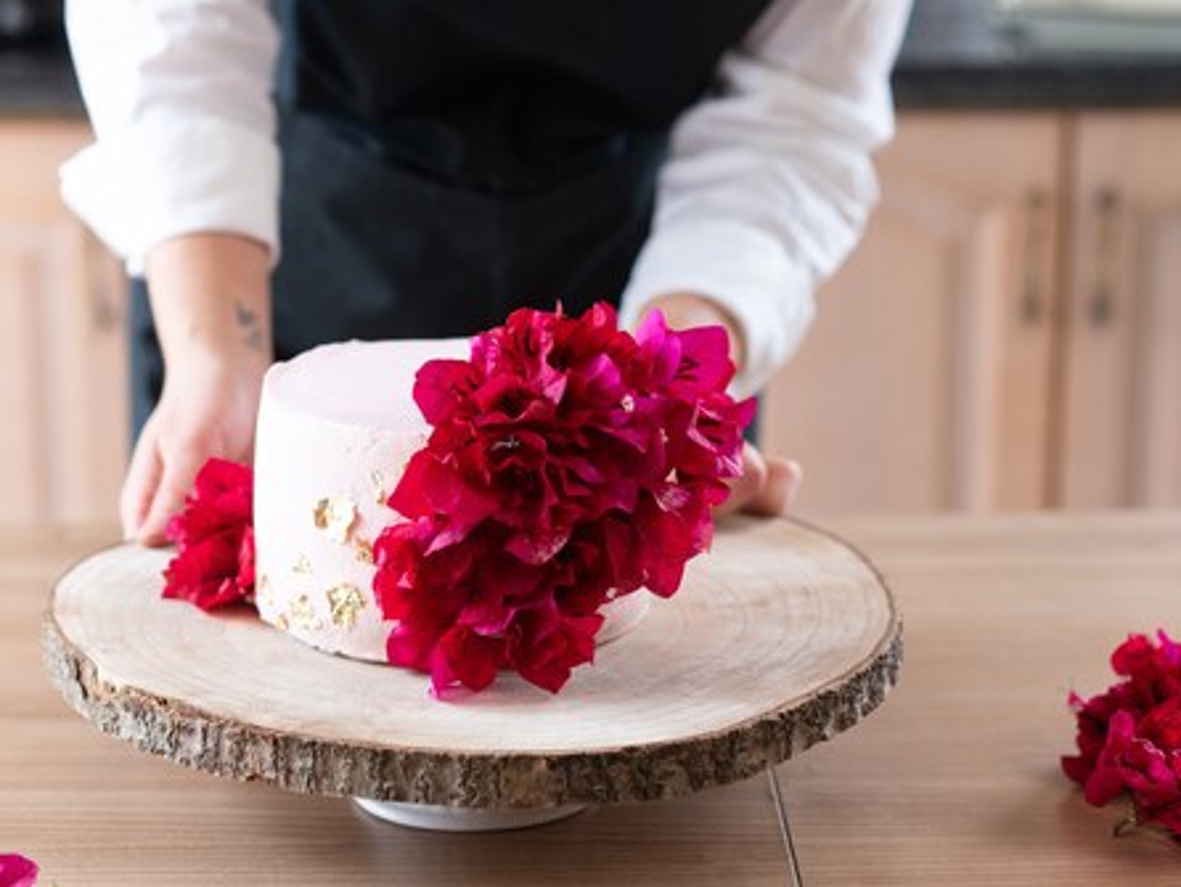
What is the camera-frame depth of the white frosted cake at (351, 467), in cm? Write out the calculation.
Opposite edges: (395, 341), (313, 648)
True size across the view ≈ 14.0 cm
Size in the image = √((395 - 313)² + (648 - 341)²) = 318 px
Focal length ≈ 2140 px
Depth = focal length · true size / size in the image = 2140 · 14.0 / 318 = 94.2 cm
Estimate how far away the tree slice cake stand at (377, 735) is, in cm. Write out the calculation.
Opposite edges: (57, 687), (901, 649)
True size across the view ≈ 35.3 cm
Size in the image = √((901 - 57)² + (687 - 649)²) = 845 px
Depth = focal length · true size / size in the image = 2140 · 35.3 / 845 = 89.4 cm
